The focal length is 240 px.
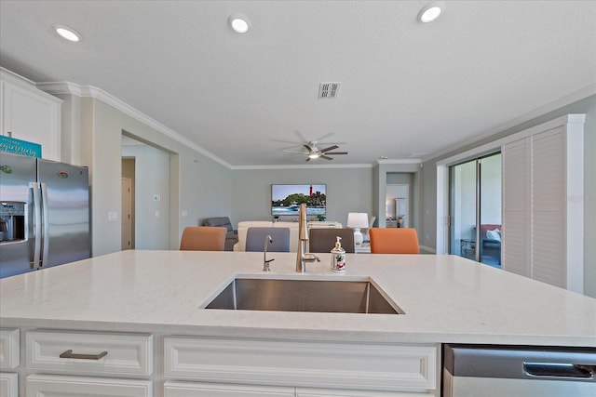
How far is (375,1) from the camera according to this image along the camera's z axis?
5.01 ft

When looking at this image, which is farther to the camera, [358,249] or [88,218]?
[358,249]

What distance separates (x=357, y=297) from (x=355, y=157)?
5.59 metres

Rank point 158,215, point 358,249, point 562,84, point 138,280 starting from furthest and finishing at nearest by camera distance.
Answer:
point 158,215 → point 358,249 → point 562,84 → point 138,280

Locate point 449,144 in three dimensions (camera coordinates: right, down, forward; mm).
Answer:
(3141, -1121, 5055)

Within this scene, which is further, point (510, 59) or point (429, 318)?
point (510, 59)

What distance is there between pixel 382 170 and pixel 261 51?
550cm

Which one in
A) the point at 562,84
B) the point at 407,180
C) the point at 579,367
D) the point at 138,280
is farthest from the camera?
the point at 407,180

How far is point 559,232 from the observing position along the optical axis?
2871 mm

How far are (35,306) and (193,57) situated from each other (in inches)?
80.1

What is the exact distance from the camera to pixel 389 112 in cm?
333

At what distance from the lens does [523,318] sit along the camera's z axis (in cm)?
75

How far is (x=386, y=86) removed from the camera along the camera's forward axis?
260 centimetres

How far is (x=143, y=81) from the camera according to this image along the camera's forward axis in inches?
99.0

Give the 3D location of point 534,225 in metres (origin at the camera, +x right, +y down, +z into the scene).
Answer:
(3.12, 0.36, 3.22)

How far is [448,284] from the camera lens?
1097 mm

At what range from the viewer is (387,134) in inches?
173

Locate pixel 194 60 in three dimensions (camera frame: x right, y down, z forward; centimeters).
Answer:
(-92, -122, 215)

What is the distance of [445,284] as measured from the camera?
110cm

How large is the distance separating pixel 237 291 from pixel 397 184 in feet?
23.3

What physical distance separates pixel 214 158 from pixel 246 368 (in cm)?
614

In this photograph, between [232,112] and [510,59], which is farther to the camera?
[232,112]

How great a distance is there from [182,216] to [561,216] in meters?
5.61
